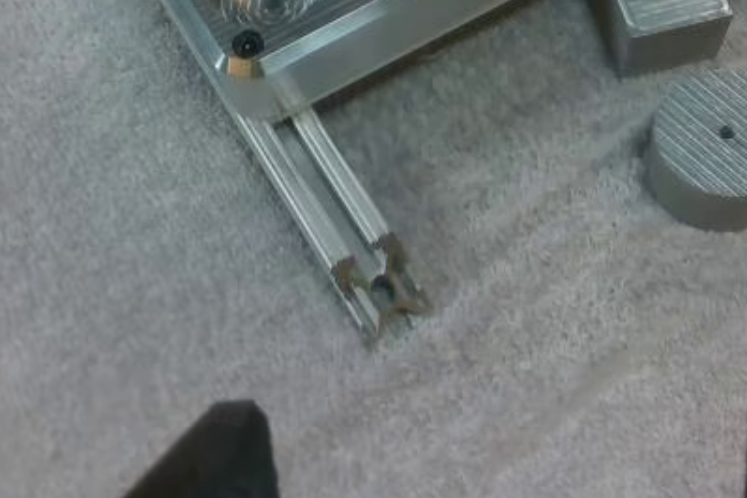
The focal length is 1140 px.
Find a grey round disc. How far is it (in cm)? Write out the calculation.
Location: (723, 130)
Opposite edges: (705, 227), (737, 71)
Apparent span = √((737 − 705)² + (227 − 71)²) = 159 px
True span ≈ 5.5 cm
Distance from the camera = focal length × true span / apparent span = 1140 × 5.5 / 159 = 39.4 cm
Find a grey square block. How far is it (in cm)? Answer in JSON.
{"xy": [661, 4], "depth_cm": 41.1}
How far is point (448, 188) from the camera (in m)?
0.409
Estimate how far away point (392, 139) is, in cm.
41.9
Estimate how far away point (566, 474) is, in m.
0.360
